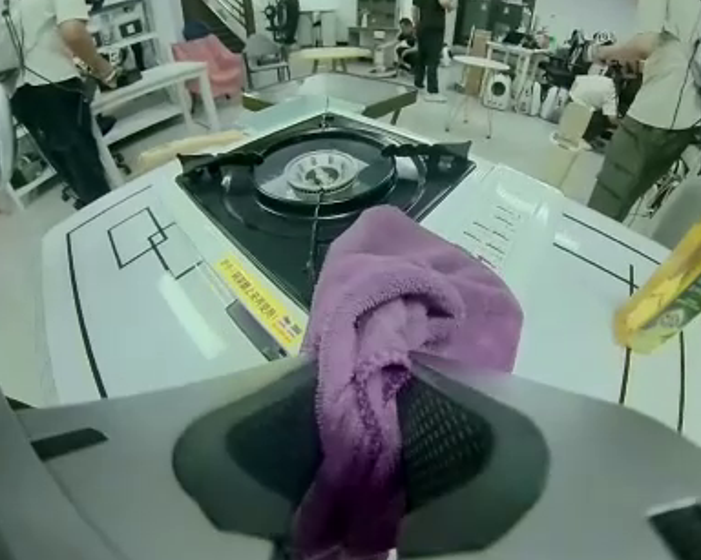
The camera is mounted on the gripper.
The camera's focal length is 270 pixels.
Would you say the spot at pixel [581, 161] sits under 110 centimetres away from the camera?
no
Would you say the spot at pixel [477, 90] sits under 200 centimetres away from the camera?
no
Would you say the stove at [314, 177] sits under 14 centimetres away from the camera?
no
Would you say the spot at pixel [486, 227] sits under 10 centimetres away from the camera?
no
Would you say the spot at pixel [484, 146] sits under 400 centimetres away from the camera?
yes
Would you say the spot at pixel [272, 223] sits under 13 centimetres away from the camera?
no
